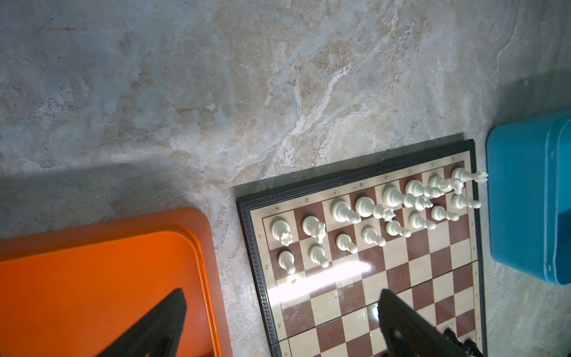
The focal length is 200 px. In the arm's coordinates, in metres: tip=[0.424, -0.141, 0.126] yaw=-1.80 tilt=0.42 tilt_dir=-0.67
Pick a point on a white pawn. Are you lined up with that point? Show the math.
White pawn: at (365, 207)
Where the gripper would land: (259, 230)
Offset right in the picture ≈ 0.107 m
Offset up in the picture ≈ 0.019 m
Picture right, in the arm's axes = (cos(yaw), sin(yaw)) = (cos(-1.80), sin(-1.80)) = (-0.227, -0.974)
Picture up, in the arm's axes = (-sin(yaw), cos(yaw)) = (0.974, -0.227)
Move = offset right × picture right + offset up × picture up = 0.107 × (-0.227, -0.974) + 0.019 × (0.974, -0.227) = (-0.006, -0.109) m
New position = tip + move = (0.424, -0.141) + (-0.006, -0.109) = (0.418, -0.250) m
Length of the move = √((-0.006)² + (-0.109)²) = 0.109 m
Lined up (within 0.02 m)? 0.109 ≥ 0.02, so no
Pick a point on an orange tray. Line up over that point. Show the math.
Orange tray: at (86, 278)
Where the gripper would land: (259, 230)
Offset right in the picture ≈ -0.152 m
Offset up in the picture ≈ -0.033 m
Picture right, in the arm's axes = (cos(yaw), sin(yaw)) = (cos(-1.80), sin(-1.80)) = (-0.227, -0.974)
Picture up, in the arm's axes = (-sin(yaw), cos(yaw)) = (0.974, -0.227)
Move = offset right × picture right + offset up × picture up = -0.152 × (-0.227, -0.974) + (-0.033) × (0.974, -0.227) = (0.002, 0.156) m
New position = tip + move = (0.424, -0.141) + (0.002, 0.156) = (0.426, 0.015) m
Length of the move = √(0.002² + 0.156²) = 0.156 m
Lined up to begin with (within 0.02 m)? 0.156 ≥ 0.02, so no
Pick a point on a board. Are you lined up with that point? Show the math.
Board: at (318, 304)
Where the gripper would land: (259, 230)
Offset right in the picture ≈ 0.062 m
Offset up in the picture ≈ -0.080 m
Picture right, in the arm's axes = (cos(yaw), sin(yaw)) = (cos(-1.80), sin(-1.80)) = (-0.227, -0.974)
Picture up, in the arm's axes = (-sin(yaw), cos(yaw)) = (0.974, -0.227)
Move = offset right × picture right + offset up × picture up = 0.062 × (-0.227, -0.974) + (-0.080) × (0.974, -0.227) = (-0.092, -0.042) m
New position = tip + move = (0.424, -0.141) + (-0.092, -0.042) = (0.332, -0.183) m
Length of the move = √((-0.092)² + (-0.042)²) = 0.101 m
Lined up (within 0.02 m)? 0.101 ≥ 0.02, so no
